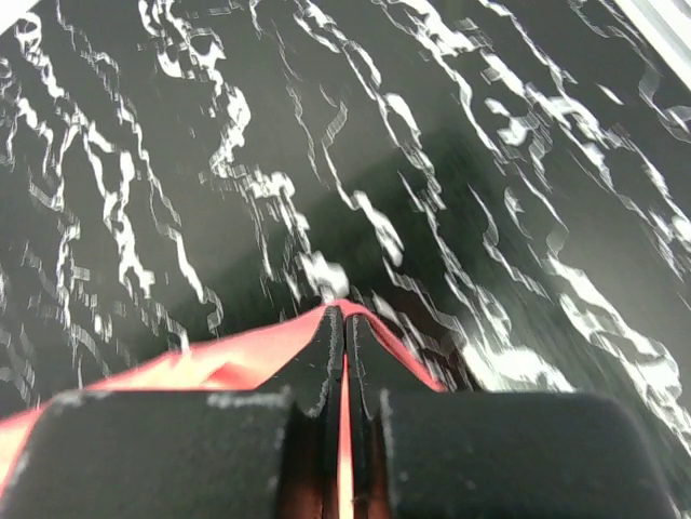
* **distance camera to the spot at 475,69 (centimeters):** 28.5
* **distance camera to the spot at 593,374 (centimeters):** 25.8
* **distance camera to the spot at 31,81 (centimeters):** 36.6
* **distance camera to the spot at 419,318 (centimeters):** 28.3
* **distance camera to the spot at 46,398 (centimeters):** 34.3
